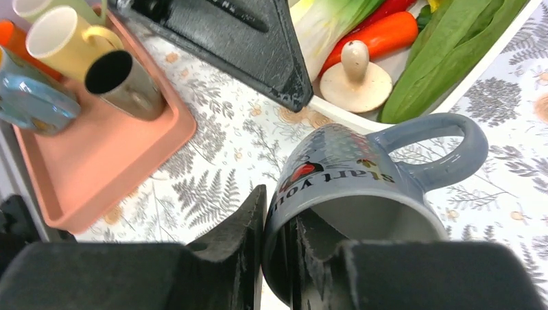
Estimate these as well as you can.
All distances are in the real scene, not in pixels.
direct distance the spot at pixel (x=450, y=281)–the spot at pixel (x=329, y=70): 0.346 meters.
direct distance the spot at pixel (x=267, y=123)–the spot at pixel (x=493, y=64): 0.282 meters.
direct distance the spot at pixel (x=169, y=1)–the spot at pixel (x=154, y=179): 0.324 meters.
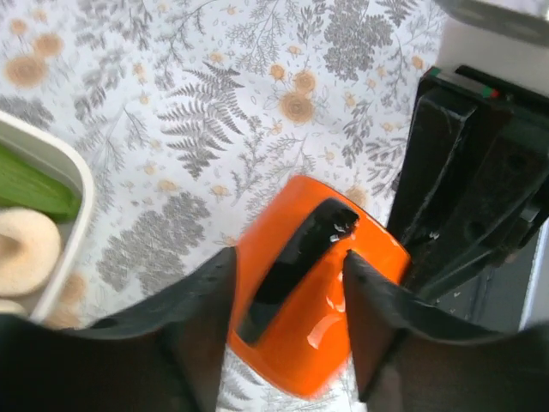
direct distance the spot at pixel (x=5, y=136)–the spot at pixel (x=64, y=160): 0.065 meters.
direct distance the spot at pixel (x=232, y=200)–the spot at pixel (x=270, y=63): 0.198 meters.
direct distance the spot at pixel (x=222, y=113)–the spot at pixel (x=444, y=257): 0.358 meters.
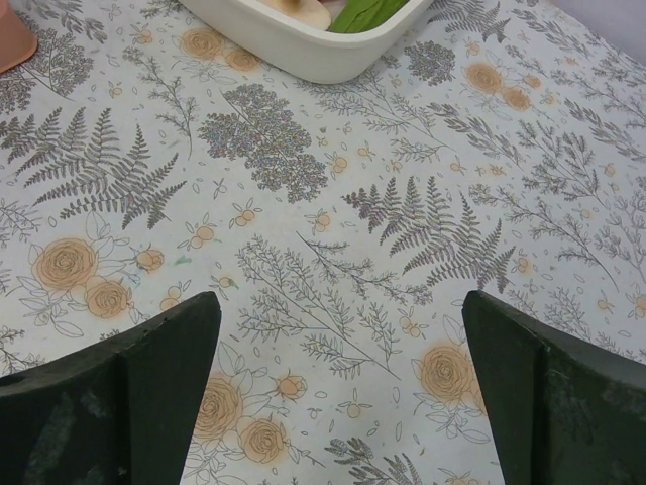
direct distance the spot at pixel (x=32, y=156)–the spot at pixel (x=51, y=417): 0.351 meters.
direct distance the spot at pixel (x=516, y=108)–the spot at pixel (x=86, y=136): 0.407 meters.
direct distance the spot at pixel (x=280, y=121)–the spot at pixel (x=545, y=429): 0.352 meters.
